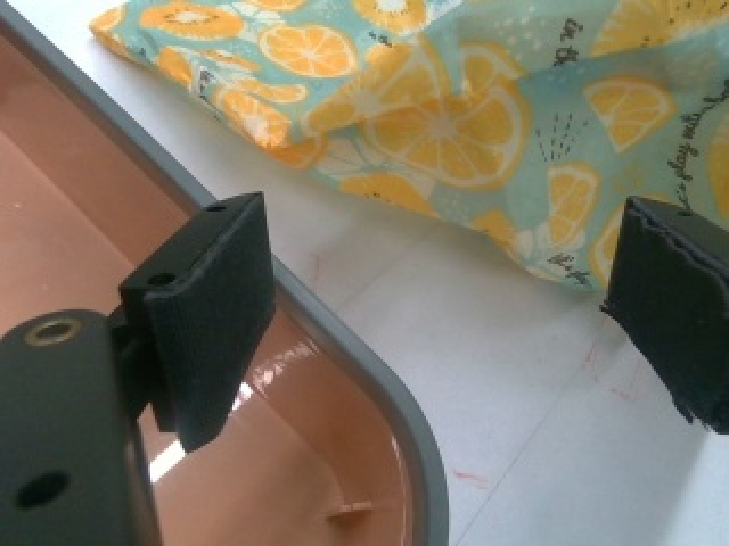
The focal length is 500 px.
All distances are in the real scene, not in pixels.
The Euclidean distance from the point at (176, 403) to the point at (176, 89) measures 20.5 centimeters.
The scene depth at the point at (3, 374) is 6.7 centimeters.
The photo places the point at (333, 276) at a depth of 21.2 centimeters.
Comparing the point at (176, 89) with the point at (675, 476), the nearer to the camera is the point at (675, 476).
The z-distance from the camera to the point at (479, 251) is 22.9 centimeters.
The point at (74, 189) is at a depth of 19.8 centimeters.
